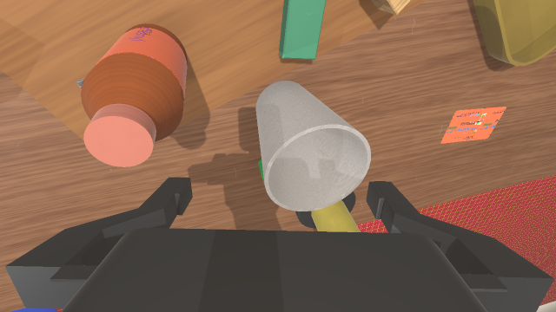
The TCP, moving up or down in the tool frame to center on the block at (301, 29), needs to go 0.08 metres up.
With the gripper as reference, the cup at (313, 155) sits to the right.
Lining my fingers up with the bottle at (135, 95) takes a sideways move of 0.08 metres to the left.
